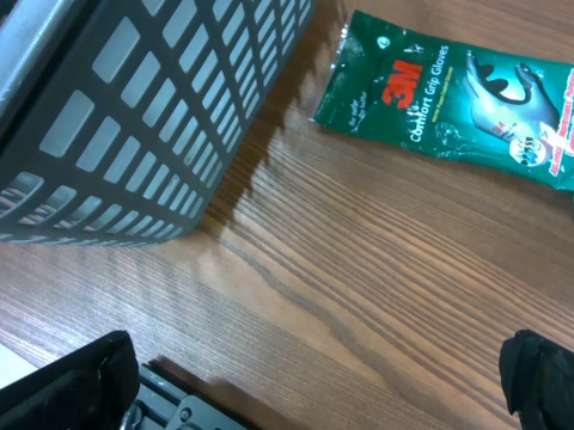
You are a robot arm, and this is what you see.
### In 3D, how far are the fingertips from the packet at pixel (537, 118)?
366 millimetres

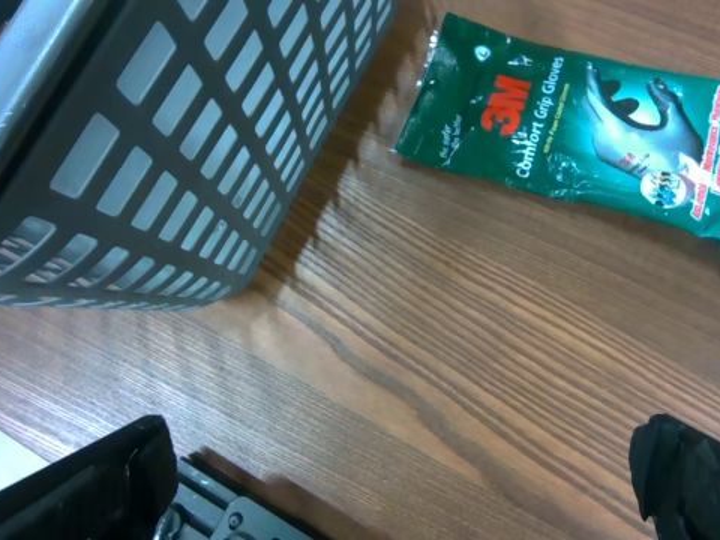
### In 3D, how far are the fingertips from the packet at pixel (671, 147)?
365 millimetres

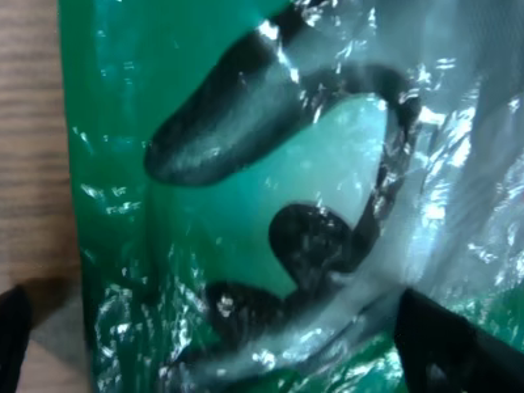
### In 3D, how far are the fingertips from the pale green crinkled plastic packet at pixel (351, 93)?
56 millimetres

